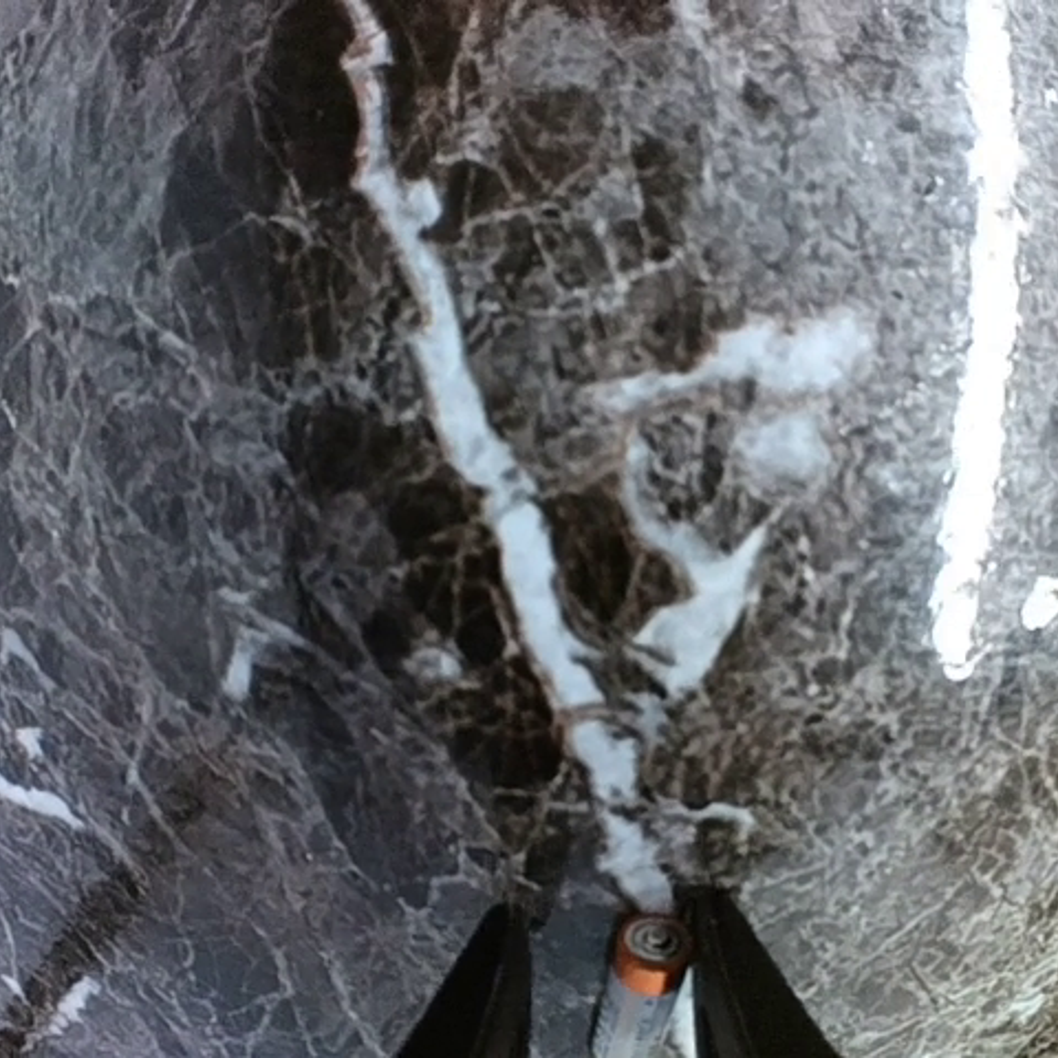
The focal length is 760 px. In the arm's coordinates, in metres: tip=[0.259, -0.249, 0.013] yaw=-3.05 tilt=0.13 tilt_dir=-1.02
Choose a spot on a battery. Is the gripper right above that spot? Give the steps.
Battery: at (653, 942)
Where the gripper would land: (612, 932)
Gap right in the picture ≈ 0.005 m
Gap up in the picture ≈ 0.001 m
Picture right, in the arm's axes = (cos(yaw), sin(yaw)) = (cos(-3.05), sin(-3.05)) = (-0.996, -0.091)
Picture up, in the arm's axes = (-sin(yaw), cos(yaw)) = (0.091, -0.996)
Move = gap right * picture right + gap up * picture up = 0.005 * (-0.996, -0.091) + 0.001 * (0.091, -0.996) = (-0.005, -0.001) m
New position = tip + move = (0.259, -0.249) + (-0.005, -0.001) = (0.254, -0.250) m
Distance to move = sqrt((-0.005)^2 + (-0.001)^2) = 0.005 m
Lined up (within 0.02 m)? 0.005 < 0.02, so yes
